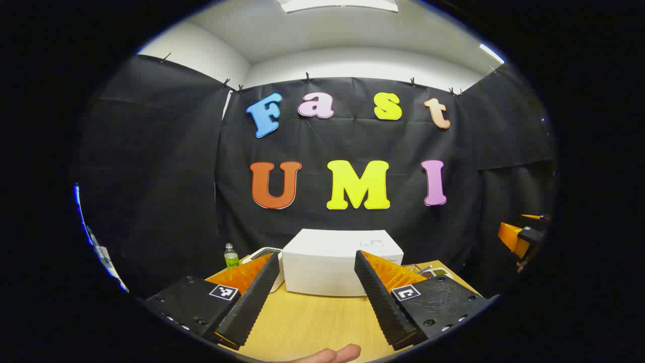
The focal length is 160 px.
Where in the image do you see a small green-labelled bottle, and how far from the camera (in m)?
[231,256], 0.488 m

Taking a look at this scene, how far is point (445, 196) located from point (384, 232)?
0.467m

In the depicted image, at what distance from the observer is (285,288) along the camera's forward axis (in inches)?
19.41

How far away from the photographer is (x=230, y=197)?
2.680 ft

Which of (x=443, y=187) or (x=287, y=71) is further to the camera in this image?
(x=287, y=71)

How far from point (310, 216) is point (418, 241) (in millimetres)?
638

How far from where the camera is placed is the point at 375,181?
80.6 cm

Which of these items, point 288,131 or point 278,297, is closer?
point 278,297

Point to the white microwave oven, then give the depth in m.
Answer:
(335, 262), 0.425 m

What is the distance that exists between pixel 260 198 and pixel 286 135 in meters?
0.432

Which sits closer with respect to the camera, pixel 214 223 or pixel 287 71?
pixel 214 223

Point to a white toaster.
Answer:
(277,282)

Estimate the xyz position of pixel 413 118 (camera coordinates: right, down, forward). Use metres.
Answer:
(0.586, -0.465, 0.811)

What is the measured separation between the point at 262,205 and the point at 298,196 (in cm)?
21.3

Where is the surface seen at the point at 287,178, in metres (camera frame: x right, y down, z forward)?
(-0.179, -0.025, 0.836)

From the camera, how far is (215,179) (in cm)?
82.2

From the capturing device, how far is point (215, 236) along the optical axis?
2.485ft

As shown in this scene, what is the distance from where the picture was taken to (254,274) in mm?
96

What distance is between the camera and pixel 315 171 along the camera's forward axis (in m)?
0.838

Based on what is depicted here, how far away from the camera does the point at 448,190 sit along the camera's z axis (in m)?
0.717
